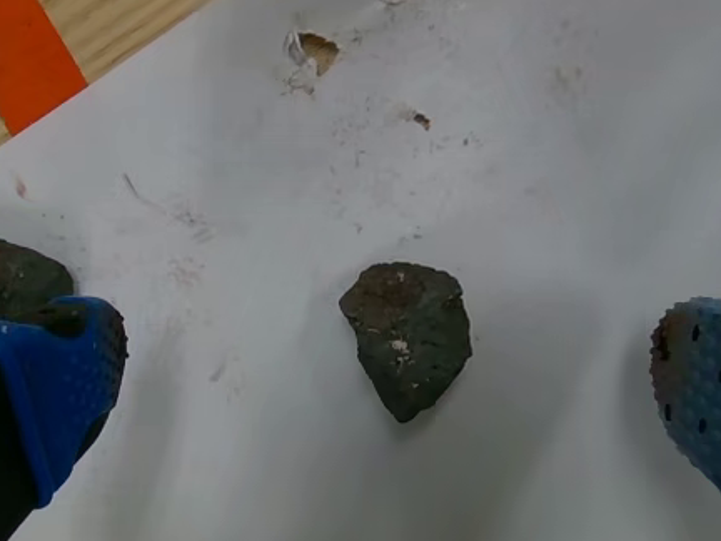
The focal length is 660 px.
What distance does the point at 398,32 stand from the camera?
12.5 cm

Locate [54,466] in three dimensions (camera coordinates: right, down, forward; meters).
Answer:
(-0.045, 0.029, 0.092)

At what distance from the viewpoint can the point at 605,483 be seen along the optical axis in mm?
138

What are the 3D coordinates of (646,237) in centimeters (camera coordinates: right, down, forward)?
(5.5, -0.6, 12.9)

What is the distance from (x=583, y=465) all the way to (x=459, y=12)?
94 mm

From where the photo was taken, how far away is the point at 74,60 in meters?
0.13

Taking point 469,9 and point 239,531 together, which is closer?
point 469,9

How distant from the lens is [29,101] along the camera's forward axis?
13.2 centimetres

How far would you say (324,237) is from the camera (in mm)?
133

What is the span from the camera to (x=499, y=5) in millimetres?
123

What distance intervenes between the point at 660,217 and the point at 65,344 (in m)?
0.11

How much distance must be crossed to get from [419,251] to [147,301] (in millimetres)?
58

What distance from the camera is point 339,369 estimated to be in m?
0.14

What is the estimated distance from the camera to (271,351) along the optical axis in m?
0.14

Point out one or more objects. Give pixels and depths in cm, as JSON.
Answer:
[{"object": "white paper sheet", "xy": [543, 161], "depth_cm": 12.7}]

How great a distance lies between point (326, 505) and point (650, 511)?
70 mm
